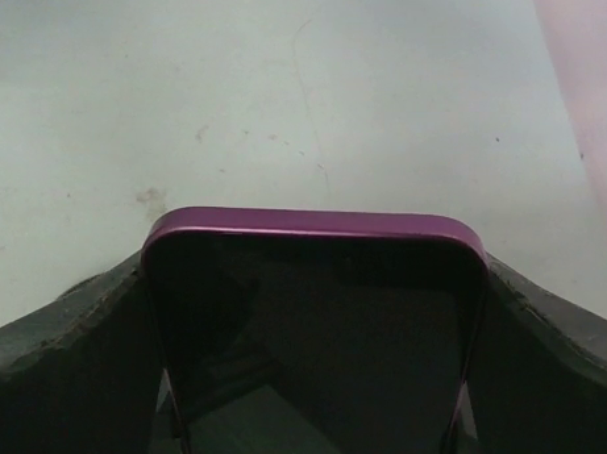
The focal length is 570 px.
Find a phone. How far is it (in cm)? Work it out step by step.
Position in the image: (316, 304)
Opposite edges: (163, 354), (468, 354)
Size in the image = 468 - 163 = 305 px
Actual size ≈ 6.7 cm
Depth = focal length · actual size / size in the image = 570 · 6.7 / 305 = 12.5 cm
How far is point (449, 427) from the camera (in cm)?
13.6
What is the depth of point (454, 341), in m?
0.120
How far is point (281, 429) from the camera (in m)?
0.137
